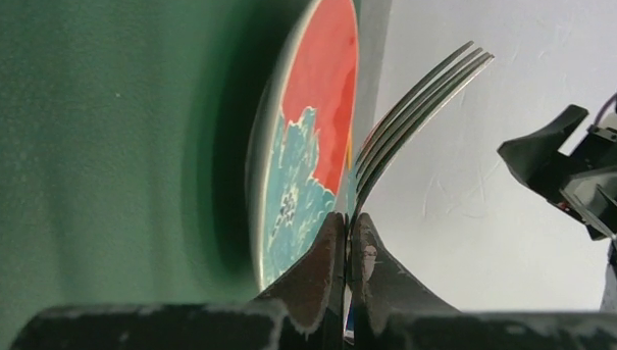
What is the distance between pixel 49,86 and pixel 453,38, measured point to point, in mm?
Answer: around 785 millimetres
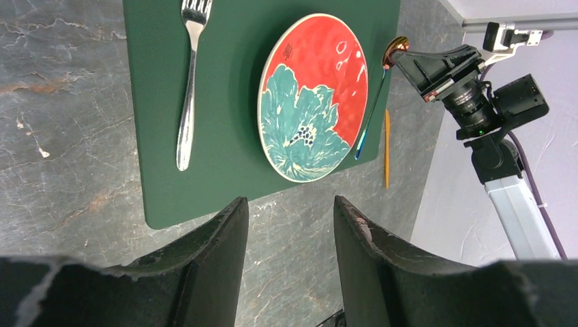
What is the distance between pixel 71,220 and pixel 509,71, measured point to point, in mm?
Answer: around 937 millimetres
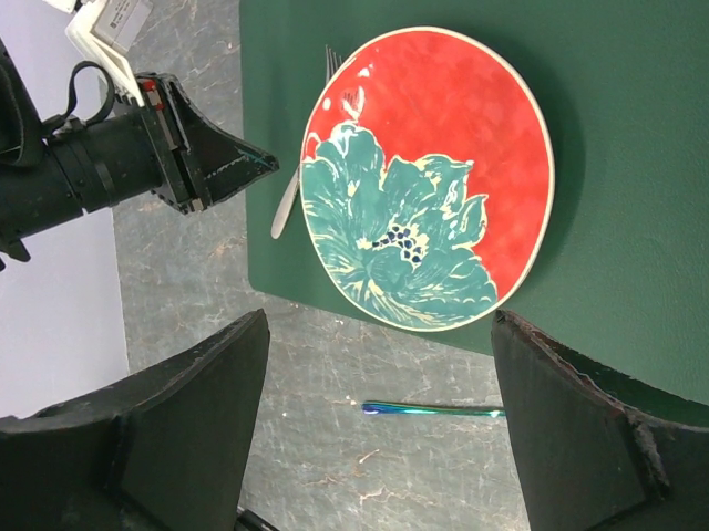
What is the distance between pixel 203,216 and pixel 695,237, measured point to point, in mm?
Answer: around 488 millimetres
